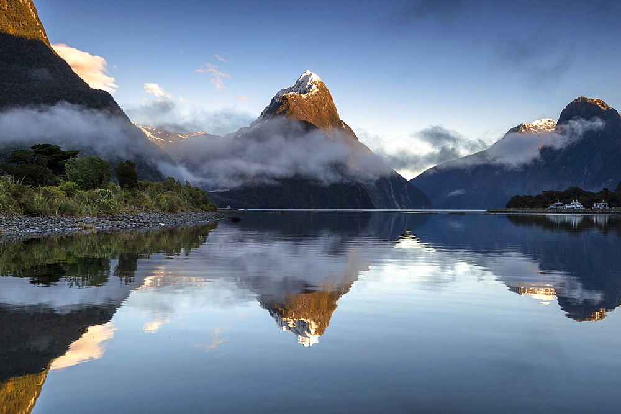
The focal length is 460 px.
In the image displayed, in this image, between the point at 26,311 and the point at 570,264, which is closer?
the point at 26,311

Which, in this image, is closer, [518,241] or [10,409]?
[10,409]

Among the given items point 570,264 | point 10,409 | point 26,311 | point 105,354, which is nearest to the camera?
point 10,409

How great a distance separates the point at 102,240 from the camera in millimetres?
41312

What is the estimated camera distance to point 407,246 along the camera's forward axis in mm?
40312

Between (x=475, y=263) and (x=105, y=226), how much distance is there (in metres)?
54.5

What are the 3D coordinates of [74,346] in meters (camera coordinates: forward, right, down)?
(10.08, -5.16, 3.05)

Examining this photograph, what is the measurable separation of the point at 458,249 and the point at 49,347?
32761 millimetres

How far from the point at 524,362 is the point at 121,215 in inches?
3039

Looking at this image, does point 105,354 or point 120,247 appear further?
point 120,247

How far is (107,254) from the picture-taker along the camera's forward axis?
99.1 feet

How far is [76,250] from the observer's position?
105ft

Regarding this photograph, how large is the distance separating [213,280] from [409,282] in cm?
861

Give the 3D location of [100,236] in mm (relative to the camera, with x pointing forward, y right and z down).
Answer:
(45938, -20931, 2977)

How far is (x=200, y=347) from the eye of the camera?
10.2 m

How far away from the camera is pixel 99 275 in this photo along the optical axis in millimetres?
20719

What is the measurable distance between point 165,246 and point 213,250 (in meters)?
4.80

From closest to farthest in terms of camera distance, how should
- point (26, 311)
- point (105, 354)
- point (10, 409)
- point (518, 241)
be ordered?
point (10, 409) < point (105, 354) < point (26, 311) < point (518, 241)

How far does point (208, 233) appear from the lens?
196ft

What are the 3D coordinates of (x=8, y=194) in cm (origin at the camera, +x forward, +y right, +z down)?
(5781, -3797, -156)

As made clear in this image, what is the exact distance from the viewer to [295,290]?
58.7ft

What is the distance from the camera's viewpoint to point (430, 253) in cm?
3422

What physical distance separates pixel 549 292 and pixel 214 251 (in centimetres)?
2327
